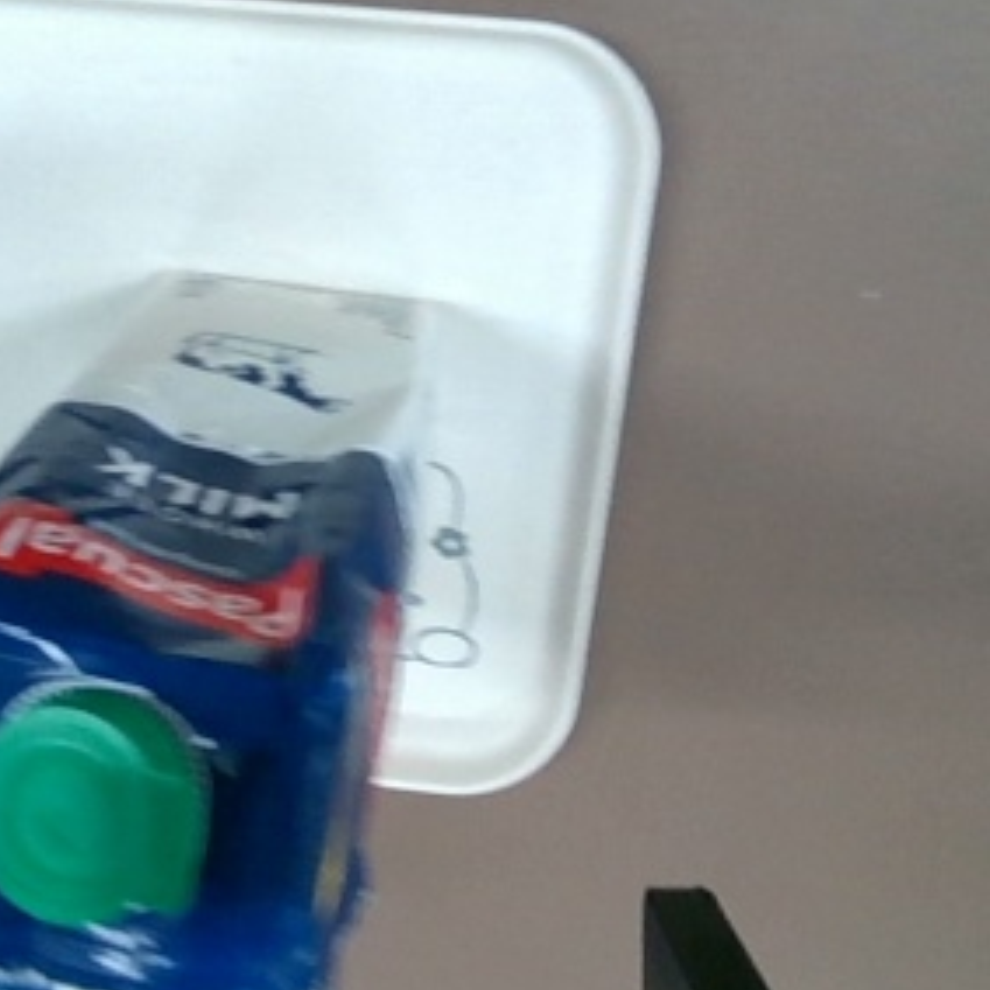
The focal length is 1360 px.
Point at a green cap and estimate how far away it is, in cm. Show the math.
Location: (89, 785)
Endpoints: (67, 687), (102, 922)
Size in pixels = √((102 − 67)² + (922 − 687)²) = 238 px
Actual size ≈ 3.2 cm
Depth = focal length × actual size / size in pixels = 1360 × 3.2 / 238 = 18.3 cm
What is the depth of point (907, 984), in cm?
41.9
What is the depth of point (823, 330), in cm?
36.2
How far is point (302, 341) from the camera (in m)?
0.317
